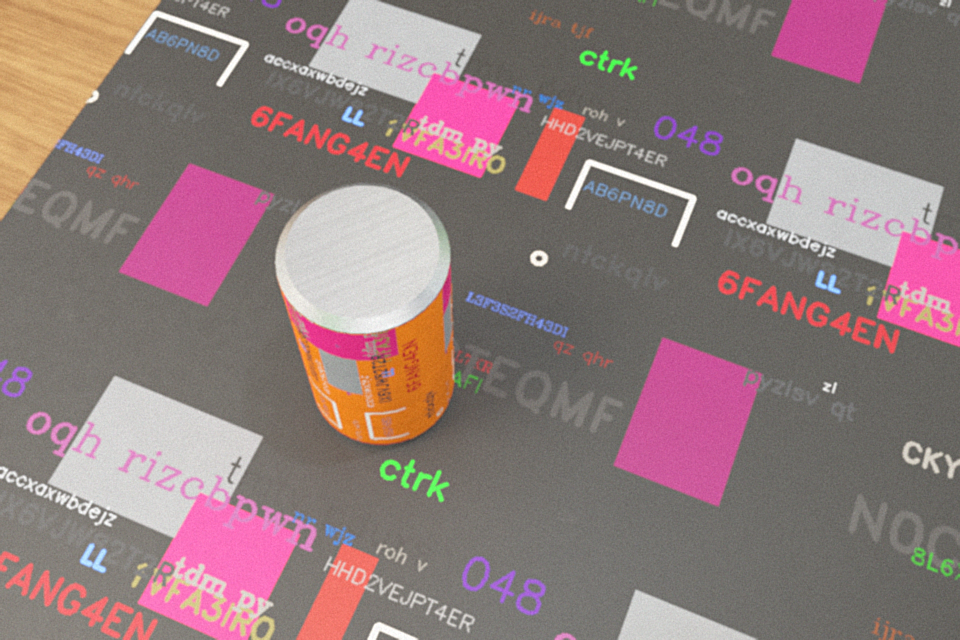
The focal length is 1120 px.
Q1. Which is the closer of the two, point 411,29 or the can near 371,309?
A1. the can near 371,309

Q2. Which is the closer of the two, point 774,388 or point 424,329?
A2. point 424,329

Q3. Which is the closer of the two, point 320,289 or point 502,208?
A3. point 320,289

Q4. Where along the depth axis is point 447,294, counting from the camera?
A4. 43.4 cm

